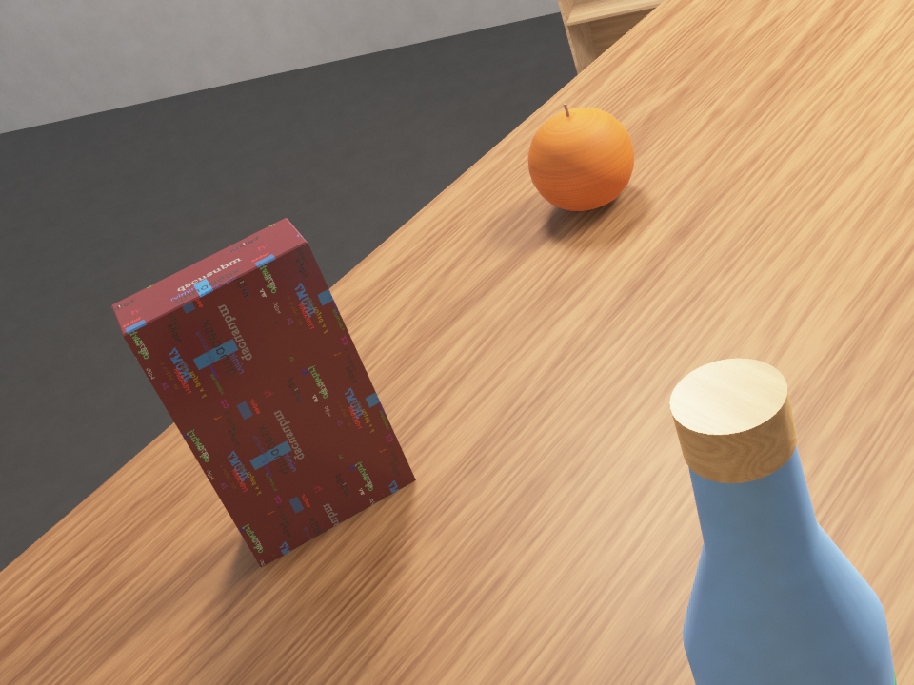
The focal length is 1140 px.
- Quick one: depth of point [498, 326]? (in m)
= 0.774
- At what distance from the camera does the box seen at [267, 389] appear? (in m)
= 0.604
- camera to point [343, 442] distance pls
(in m)
= 0.638
- Which of point [790, 521] and point [256, 504] is the camera farther from?
= point [256, 504]
- If I'm looking through this camera, how far away is point [341, 322]? (in m)
= 0.606
